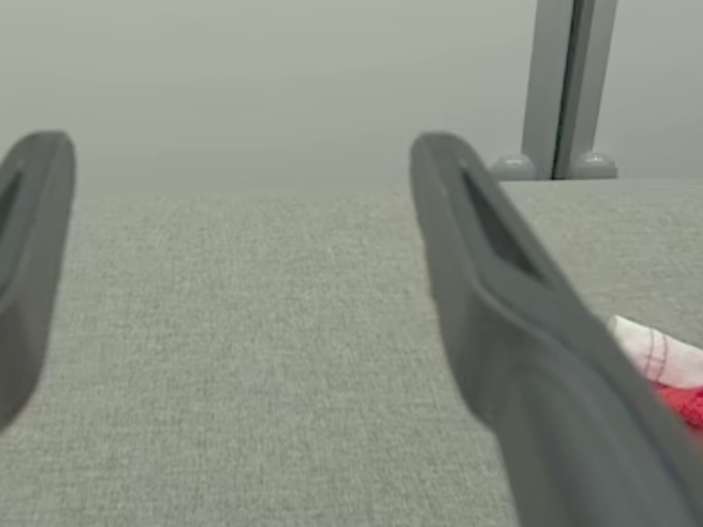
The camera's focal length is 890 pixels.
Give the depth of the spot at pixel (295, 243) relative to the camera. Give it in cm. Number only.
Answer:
41
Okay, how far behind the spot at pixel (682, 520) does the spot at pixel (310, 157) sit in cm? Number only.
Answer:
68
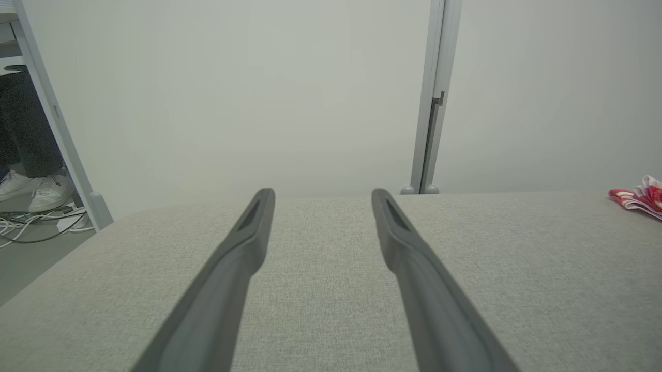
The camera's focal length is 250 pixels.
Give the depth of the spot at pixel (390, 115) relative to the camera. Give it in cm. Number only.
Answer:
64
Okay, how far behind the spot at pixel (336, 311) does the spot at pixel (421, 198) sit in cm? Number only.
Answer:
21
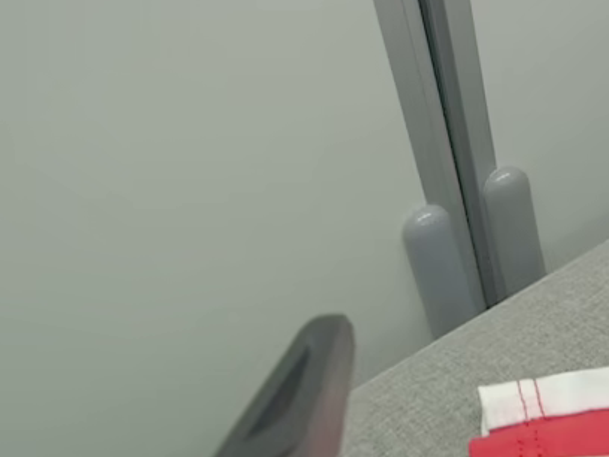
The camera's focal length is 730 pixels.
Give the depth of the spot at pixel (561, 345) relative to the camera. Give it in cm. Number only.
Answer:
23
